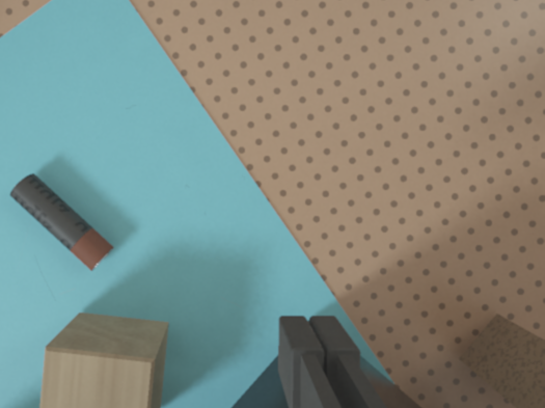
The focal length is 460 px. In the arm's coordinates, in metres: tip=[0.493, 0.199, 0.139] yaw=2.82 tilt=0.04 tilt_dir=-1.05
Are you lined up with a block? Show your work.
Block: at (104, 374)
Spot straight below the gripper: (276, 274)
Gap right in the picture ≈ -0.070 m
Gap up in the picture ≈ -0.028 m
Picture right, in the arm's axes = (cos(yaw), sin(yaw)) = (cos(2.82), sin(2.82)) = (-0.949, 0.316)
Picture up, in the arm's axes = (-sin(yaw), cos(yaw)) = (-0.316, -0.949)
Move = gap right · picture right + gap up · picture up = -0.070 · (-0.949, 0.316) + (-0.028) · (-0.316, -0.949) = (0.075, 0.004) m
New position = tip + move = (0.493, 0.199) + (0.075, 0.004) = (0.568, 0.203) m
Distance to move = √(0.075² + 0.004²) = 0.075 m
Lined up (within 0.02 m)? 0.075 ≥ 0.02, so no
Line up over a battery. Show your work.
Battery: at (61, 221)
Spot straight below the gripper: (276, 274)
Gap right in the picture ≈ -0.095 m
Gap up in the picture ≈ 0.026 m
Picture right, in the arm's axes = (cos(yaw), sin(yaw)) = (cos(2.82), sin(2.82)) = (-0.949, 0.316)
Picture up, in the arm's axes = (-sin(yaw), cos(yaw)) = (-0.316, -0.949)
Move = gap right · picture right + gap up · picture up = -0.095 · (-0.949, 0.316) + 0.026 · (-0.316, -0.949) = (0.082, -0.055) m
New position = tip + move = (0.493, 0.199) + (0.082, -0.055) = (0.575, 0.144) m
Distance to move = √(0.082² + (-0.055)²) = 0.099 m
Lined up to begin with (within 0.02 m)? 0.099 ≥ 0.02, so no
